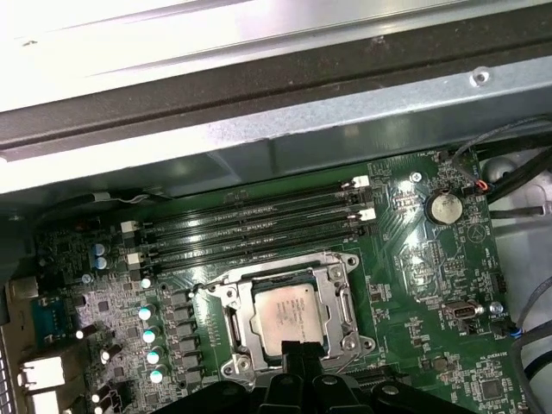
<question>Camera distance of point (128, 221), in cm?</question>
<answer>21.0 cm or so.</answer>
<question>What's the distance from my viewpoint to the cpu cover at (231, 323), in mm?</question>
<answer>220 mm.</answer>
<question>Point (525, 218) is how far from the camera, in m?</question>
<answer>Looks like 0.238 m.</answer>
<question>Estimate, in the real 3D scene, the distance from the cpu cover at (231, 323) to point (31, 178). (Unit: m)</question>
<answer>I get 0.163 m.</answer>
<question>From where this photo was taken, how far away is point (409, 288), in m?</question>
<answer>Somewhere near 0.224 m.</answer>
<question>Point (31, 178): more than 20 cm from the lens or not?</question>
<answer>no</answer>
